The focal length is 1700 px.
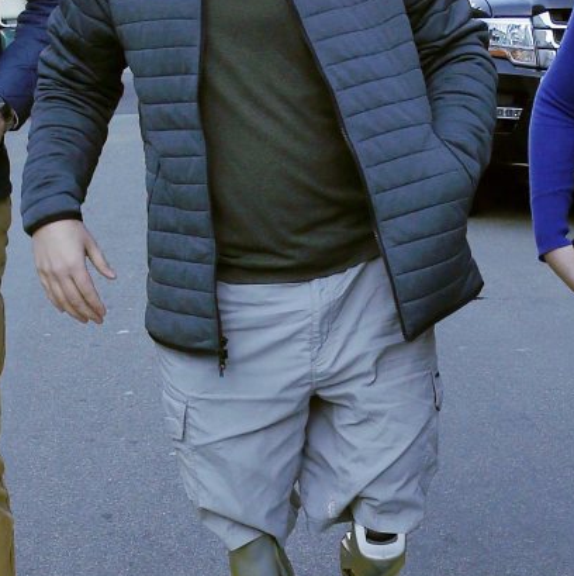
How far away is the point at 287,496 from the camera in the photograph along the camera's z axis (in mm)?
3283

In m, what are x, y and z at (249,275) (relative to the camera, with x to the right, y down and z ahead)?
(-0.07, -0.02, 3.17)

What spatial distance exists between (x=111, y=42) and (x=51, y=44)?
0.48ft

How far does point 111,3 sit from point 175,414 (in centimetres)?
78

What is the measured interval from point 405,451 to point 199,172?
2.14ft

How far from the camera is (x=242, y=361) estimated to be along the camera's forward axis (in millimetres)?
3176

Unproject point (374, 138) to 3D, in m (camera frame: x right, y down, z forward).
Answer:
(0.16, -0.27, 3.07)

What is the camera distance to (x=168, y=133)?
10.2ft

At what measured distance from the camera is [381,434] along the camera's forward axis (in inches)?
126

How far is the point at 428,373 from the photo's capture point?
328 centimetres

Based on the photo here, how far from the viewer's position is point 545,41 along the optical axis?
394 inches

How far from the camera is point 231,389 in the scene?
10.4 feet

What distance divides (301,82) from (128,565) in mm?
2213

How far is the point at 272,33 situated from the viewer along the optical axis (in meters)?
3.09

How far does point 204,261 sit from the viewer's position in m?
3.13

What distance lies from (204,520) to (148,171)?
0.68 metres

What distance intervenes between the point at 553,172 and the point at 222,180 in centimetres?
70

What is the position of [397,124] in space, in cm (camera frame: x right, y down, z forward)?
(20, -30, 309)
